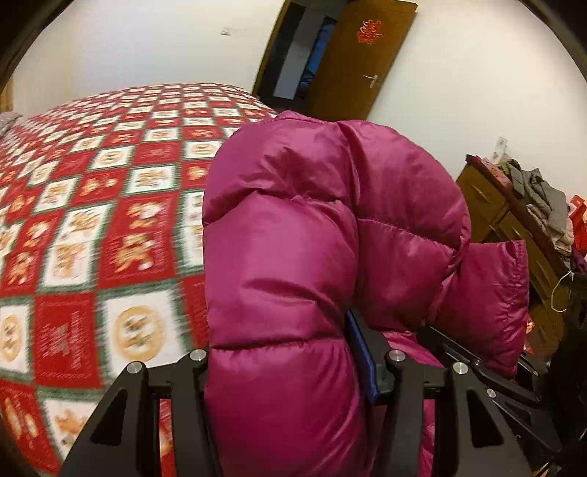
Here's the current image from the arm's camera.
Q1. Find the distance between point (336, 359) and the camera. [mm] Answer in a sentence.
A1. Point (336, 359) is at a depth of 77 millimetres.

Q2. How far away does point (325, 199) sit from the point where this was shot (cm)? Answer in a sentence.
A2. Point (325, 199) has a depth from the camera of 10.6 centimetres.

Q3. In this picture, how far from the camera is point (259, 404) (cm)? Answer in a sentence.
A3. The estimated depth of point (259, 404) from the camera is 6.0 centimetres.

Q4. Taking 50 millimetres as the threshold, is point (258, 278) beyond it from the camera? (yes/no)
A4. Yes

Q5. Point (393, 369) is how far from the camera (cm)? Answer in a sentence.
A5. The camera sees point (393, 369) at a depth of 7.2 centimetres.

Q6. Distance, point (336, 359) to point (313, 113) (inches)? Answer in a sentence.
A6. Point (336, 359) and point (313, 113) sit about 112.0 inches from each other.

